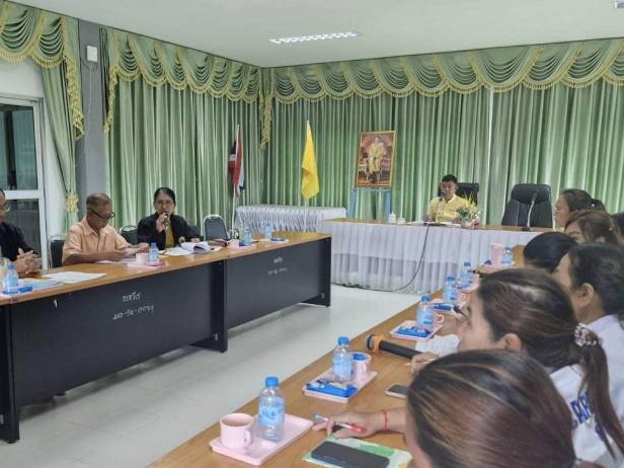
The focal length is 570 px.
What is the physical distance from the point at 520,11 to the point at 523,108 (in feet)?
6.41

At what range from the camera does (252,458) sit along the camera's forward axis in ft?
4.30

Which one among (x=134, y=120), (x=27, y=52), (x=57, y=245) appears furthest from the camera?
(x=134, y=120)

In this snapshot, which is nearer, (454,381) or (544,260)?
(454,381)

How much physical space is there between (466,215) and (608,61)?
267cm

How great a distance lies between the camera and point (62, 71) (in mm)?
5486

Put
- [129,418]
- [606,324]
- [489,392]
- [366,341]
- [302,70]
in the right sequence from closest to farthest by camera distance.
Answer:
[489,392], [606,324], [366,341], [129,418], [302,70]

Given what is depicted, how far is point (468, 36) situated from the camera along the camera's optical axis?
651cm

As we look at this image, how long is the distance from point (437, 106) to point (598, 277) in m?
6.16

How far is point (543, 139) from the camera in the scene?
23.6ft

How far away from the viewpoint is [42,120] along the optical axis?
5509mm

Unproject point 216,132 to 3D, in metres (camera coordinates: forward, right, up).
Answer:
(7.69, -1.30, 1.37)

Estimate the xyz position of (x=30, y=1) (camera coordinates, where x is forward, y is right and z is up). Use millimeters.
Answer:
(4881, -2442, 2018)

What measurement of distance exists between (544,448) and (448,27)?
593cm

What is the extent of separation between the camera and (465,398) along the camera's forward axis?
775 millimetres

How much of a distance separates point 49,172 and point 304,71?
4.07 meters

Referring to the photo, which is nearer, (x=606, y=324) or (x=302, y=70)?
(x=606, y=324)

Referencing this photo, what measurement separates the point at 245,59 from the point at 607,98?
445cm

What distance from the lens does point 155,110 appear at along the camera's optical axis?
6614 mm

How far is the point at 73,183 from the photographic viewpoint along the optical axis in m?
5.67

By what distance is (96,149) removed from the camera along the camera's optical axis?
5868mm

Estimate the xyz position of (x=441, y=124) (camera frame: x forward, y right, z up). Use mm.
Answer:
(7641, 1679, 1435)

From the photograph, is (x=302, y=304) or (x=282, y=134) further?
(x=282, y=134)
